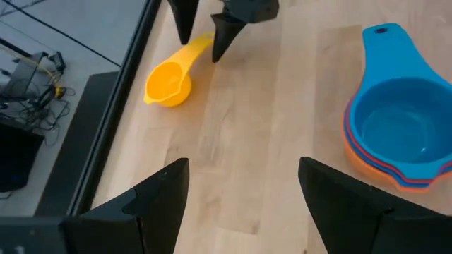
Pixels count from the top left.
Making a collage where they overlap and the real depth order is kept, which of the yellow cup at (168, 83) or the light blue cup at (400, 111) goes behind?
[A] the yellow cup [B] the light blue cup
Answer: A
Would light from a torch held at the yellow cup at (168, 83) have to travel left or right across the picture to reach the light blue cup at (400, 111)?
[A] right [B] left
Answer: A
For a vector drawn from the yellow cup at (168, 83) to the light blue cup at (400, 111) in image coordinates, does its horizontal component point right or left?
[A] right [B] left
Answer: A
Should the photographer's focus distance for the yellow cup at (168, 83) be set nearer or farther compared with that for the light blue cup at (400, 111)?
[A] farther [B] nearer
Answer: A
